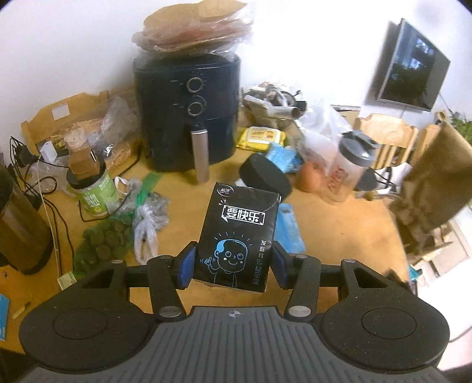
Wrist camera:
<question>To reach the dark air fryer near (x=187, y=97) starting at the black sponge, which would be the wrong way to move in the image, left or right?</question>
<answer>right</answer>
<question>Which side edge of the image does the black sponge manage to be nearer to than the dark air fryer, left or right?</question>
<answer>right</answer>
